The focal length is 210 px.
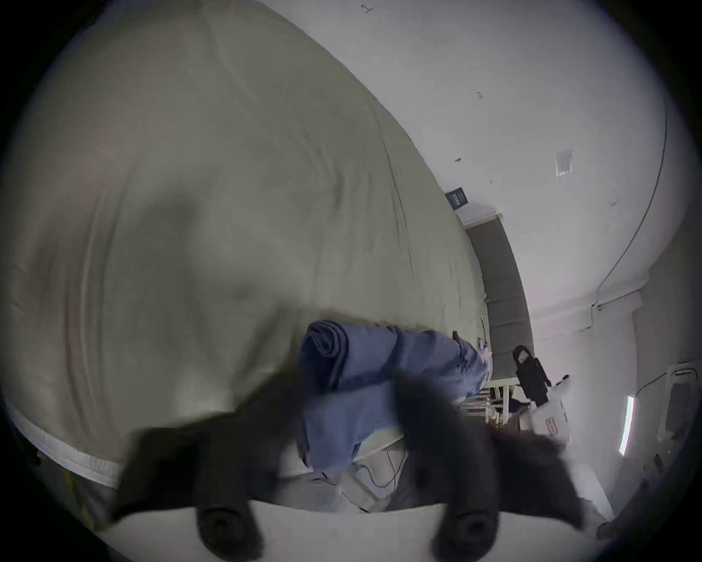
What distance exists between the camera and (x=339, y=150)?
0.870ft

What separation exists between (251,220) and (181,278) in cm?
6.8

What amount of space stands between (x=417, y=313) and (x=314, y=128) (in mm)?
327

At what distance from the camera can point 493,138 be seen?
80.4cm

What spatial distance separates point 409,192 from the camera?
46.8 centimetres

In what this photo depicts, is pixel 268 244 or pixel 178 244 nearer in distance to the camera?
pixel 178 244

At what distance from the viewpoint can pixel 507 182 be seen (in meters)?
1.047

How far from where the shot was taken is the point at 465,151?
3.052 ft

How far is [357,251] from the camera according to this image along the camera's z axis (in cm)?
24.0

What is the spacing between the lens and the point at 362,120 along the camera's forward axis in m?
0.387

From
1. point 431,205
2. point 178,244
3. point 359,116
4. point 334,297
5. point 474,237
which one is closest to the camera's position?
point 178,244

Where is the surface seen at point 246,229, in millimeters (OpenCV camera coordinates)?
(-77, -39, 138)

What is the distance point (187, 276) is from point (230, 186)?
7.8 centimetres

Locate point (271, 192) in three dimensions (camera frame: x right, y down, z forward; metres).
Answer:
(-0.069, -0.078, 0.161)

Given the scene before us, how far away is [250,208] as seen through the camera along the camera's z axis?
142mm

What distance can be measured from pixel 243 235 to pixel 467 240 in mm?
1470

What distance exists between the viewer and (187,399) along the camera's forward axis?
0.265 ft

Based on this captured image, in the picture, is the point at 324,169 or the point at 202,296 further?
the point at 324,169

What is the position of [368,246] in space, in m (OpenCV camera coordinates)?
(0.022, -0.045, 0.261)

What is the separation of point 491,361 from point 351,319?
3.821 feet

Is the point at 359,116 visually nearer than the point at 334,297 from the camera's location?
No

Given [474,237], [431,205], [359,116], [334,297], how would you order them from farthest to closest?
1. [474,237]
2. [431,205]
3. [359,116]
4. [334,297]

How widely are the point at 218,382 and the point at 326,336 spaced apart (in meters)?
0.077
